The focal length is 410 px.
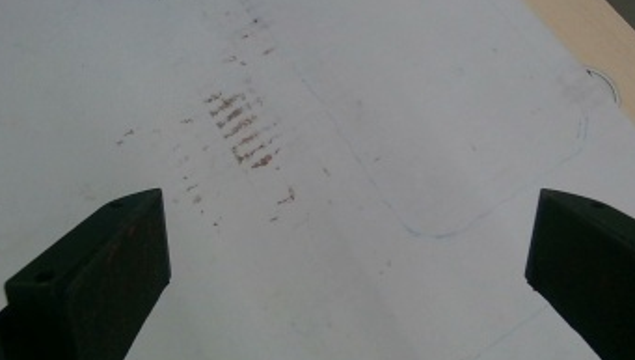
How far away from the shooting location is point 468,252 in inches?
11.26

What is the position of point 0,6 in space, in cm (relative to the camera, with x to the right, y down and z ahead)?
(-26.8, -14.7, 33.5)

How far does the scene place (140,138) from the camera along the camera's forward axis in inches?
11.94

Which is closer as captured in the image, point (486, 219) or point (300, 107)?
point (486, 219)

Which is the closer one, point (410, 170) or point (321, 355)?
point (321, 355)

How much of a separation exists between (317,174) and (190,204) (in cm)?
9.4

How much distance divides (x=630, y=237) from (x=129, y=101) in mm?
322

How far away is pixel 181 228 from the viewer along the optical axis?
28.4cm

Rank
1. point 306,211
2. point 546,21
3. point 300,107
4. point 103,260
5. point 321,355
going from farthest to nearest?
point 546,21 → point 300,107 → point 306,211 → point 321,355 → point 103,260

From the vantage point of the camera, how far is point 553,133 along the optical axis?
317 mm

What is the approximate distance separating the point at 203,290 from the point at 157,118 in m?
0.135

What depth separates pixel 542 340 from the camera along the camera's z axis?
0.270 m

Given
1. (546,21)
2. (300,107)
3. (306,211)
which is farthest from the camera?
(546,21)

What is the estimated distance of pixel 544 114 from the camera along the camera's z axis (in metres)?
0.321

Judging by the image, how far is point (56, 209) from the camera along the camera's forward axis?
0.285 metres

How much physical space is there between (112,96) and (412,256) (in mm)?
258

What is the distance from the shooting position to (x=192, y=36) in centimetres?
33.2

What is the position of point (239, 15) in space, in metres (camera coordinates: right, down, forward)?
(-0.066, -0.138, 0.339)

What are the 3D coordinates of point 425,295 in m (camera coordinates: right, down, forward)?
(0.073, 0.079, 0.276)

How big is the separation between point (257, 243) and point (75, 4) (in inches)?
10.21

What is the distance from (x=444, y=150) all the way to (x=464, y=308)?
11.5 centimetres

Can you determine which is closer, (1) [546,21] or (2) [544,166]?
(2) [544,166]

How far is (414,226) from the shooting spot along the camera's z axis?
0.952ft
